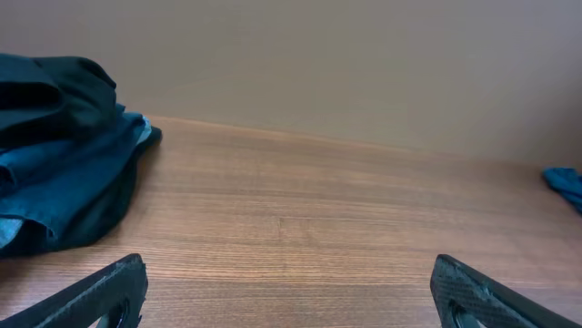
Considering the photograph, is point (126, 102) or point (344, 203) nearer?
point (344, 203)

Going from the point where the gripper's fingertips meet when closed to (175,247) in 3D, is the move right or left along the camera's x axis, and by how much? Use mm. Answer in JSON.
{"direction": "left", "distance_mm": 124}

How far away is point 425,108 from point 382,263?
42.5cm

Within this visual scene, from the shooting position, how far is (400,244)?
1.299 feet

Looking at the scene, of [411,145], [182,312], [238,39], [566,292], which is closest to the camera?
[182,312]

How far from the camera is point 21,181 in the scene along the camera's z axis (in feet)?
0.833

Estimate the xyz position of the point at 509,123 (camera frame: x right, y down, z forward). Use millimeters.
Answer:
(524, -99, 702)

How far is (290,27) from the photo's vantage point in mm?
529

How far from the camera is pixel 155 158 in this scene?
1.497 ft

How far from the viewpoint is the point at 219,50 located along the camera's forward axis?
0.536m

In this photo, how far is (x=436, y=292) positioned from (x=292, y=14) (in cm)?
52.4

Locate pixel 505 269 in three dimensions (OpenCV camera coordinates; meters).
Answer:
(0.288, 0.141, 0.394)

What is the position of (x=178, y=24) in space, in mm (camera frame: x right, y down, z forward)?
(-195, -242, 505)

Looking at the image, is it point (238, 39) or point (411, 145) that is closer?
point (238, 39)

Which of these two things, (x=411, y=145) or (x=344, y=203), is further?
(x=411, y=145)

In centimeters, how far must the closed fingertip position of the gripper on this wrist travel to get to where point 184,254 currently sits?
25.0

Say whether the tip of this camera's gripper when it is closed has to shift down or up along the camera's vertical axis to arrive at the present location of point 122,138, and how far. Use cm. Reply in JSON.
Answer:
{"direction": "up", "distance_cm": 6.9}

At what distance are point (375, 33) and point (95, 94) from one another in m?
0.469

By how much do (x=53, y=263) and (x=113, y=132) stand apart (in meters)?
0.162

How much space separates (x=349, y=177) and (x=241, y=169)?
191mm

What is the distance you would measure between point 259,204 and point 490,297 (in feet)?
1.160

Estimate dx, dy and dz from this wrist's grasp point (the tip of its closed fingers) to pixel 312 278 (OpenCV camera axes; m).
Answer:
(0.023, 0.088, 0.223)

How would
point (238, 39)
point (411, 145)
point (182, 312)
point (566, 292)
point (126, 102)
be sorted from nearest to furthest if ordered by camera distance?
point (182, 312) < point (566, 292) < point (238, 39) < point (126, 102) < point (411, 145)

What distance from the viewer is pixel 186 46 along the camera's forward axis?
52.5 centimetres

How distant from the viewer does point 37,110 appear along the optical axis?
253mm

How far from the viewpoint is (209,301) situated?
0.271 meters

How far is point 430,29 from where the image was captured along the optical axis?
0.558 metres
